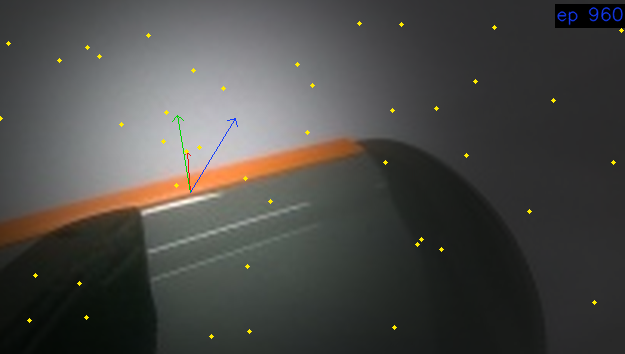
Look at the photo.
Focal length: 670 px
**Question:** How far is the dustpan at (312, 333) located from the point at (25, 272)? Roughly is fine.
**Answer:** 0.13 meters

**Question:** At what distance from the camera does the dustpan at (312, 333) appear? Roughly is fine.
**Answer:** 0.20 meters

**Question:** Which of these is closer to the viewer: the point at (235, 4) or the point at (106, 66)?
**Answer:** the point at (106, 66)

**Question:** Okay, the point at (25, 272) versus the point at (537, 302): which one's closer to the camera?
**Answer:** the point at (25, 272)

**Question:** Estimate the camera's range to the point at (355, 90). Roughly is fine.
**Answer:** 0.31 meters

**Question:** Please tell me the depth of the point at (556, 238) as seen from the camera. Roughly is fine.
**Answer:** 0.24 meters

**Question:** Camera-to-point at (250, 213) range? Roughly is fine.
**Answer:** 0.23 meters

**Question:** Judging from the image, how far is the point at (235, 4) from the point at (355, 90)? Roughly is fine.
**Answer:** 0.09 meters

